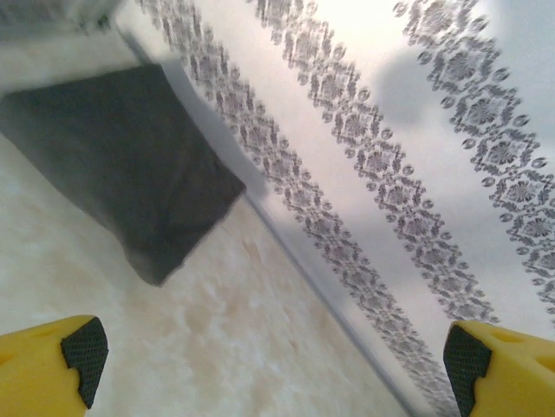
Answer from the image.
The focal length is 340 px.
1. What's the depth of the t-shirt at x=121, y=156 in this frame?
about 338 mm
2. Checking: how far is pixel x=218, y=14 from my camera right now?
about 435 mm
3. Does pixel x=464, y=327 lie beyond 200 mm of the camera? Write 1 for yes and 0 for no.
0
4. Tell me the distance between the t-shirt at x=121, y=156 and pixel x=147, y=352.
about 197 mm
5. More than 900 mm between the camera and pixel x=295, y=138? Write 1 for yes and 0 for no.
0
6. Is distance camera to pixel x=290, y=81 smaller than 300 mm? Write 1 for yes and 0 for no.
0
7. What's the distance to pixel x=223, y=400 from the camera position?
about 386 mm
8. what depth is pixel x=137, y=82 at
about 399 mm
